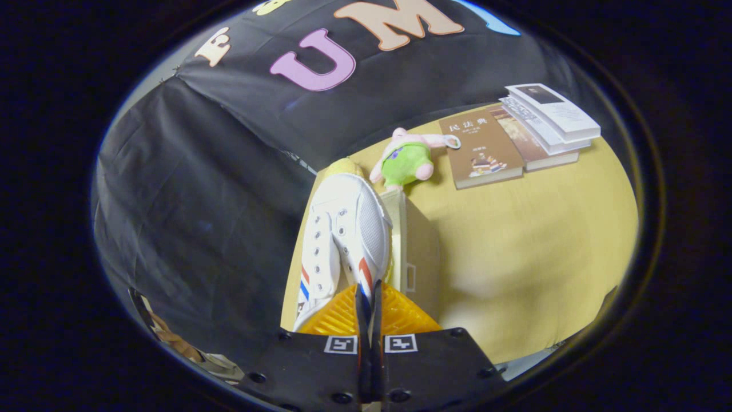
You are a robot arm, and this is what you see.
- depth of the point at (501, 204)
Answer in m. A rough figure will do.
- Around 0.32 m.
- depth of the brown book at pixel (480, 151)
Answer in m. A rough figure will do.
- Around 0.36 m.
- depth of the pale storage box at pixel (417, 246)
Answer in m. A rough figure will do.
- Around 0.25 m.
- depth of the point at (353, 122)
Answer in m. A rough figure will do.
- Around 0.73 m.
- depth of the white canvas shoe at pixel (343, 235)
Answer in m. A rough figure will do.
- Around 0.15 m.
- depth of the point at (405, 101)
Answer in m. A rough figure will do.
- Around 0.61 m.
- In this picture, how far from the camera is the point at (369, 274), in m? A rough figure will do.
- The camera is 0.13 m from the point at (369, 274).
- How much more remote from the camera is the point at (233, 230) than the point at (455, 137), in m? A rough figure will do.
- Around 0.27 m, I think.
